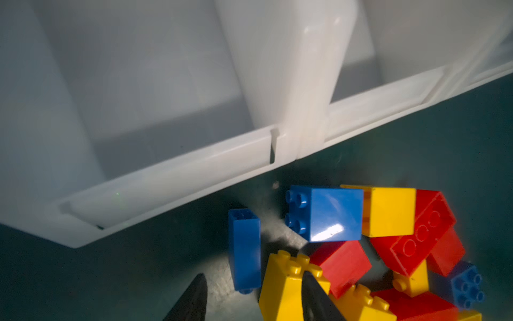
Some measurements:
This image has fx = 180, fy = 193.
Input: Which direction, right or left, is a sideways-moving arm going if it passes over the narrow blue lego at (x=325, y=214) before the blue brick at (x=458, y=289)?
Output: right
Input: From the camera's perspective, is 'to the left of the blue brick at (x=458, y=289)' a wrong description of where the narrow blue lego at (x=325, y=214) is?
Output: no
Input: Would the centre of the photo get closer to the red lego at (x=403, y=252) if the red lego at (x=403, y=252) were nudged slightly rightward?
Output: no
